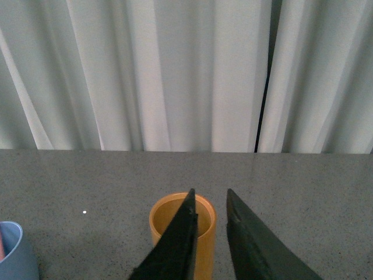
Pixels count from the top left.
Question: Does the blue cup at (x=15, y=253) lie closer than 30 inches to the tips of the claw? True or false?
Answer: True

